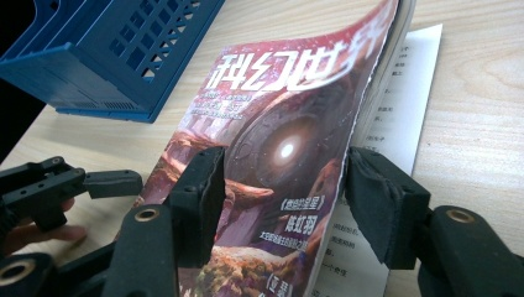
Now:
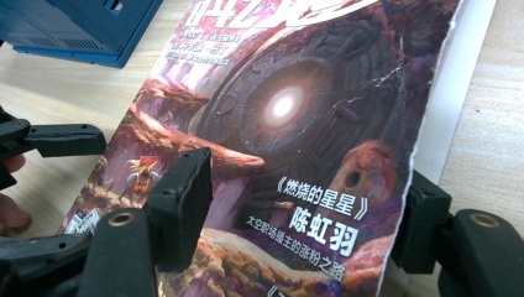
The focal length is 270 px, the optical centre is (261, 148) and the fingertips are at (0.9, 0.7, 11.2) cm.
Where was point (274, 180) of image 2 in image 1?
[279, 202]
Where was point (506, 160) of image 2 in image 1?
[450, 178]
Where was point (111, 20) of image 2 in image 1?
[146, 86]
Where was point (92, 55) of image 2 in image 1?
[127, 113]
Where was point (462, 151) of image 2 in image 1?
[421, 174]
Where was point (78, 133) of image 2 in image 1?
[122, 177]
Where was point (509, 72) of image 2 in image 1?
[448, 115]
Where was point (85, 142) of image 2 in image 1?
[127, 185]
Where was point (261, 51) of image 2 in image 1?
[269, 109]
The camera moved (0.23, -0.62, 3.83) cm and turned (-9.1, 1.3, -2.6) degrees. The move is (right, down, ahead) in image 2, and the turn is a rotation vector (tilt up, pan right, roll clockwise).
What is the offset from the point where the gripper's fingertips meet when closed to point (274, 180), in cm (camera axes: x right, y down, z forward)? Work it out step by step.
In image 1: (279, 202)
Lens distortion: small
With the camera's turn undone = (279, 202) rotated by (9.1, -1.3, 2.6) degrees = (271, 159)
Disparity in y = 159 - 180 = -21 px
Pixels from centre = 159 - 148 = 11 px
Depth = (focal length · move down - pixels from centre · move ahead) / disparity = (270 · (-0.62) - 11 · 3.83) / (-21) = (-167.4 - 42.13) / (-21) = -209.53 / (-21) = 10.0 cm
Right of the camera = (x - centre x) · depth / focal length = (274 - 261) · 10.0 / 270 = 0.5 cm
Down from the camera = (y - centre y) · depth / focal length = (180 - 148) · 10.0 / 270 = 1.2 cm
Offset = (right, down, depth) - fingertips = (0.5, 1.2, 10.0) - (0.9, 0.7, 11.2) = (-0.4, 0.5, -1.2) cm
Between the fingers? yes
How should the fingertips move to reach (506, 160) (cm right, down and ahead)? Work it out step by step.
In image 1: (450, 178)
Lens distortion: small
With the camera's turn undone = (450, 178) rotated by (9.1, -1.3, 2.6) degrees = (439, 143)
Disparity in x = 439 - 506 = -67 px
Pixels from centre = 439 - 261 = 178 px
Depth = (focal length · move right - pixels from centre · move ahead) / disparity = (270 · 0.23 - 178 · 3.83) / (-67) = (62.1 - 681.74) / (-67) = -619.64 / (-67) = 9.2 cm
Right of the camera = (x - centre x) · depth / focal length = (506 - 261) · 9.2 / 270 = 8.3 cm
Down from the camera = (y - centre y) · depth / focal length = (160 - 148) · 9.2 / 270 = 0.4 cm
Offset = (right, down, depth) - fingertips = (8.3, 0.4, 9.2) - (0.9, 0.7, 11.2) = (7.4, -0.3, -2.0) cm
Between the fingers? no
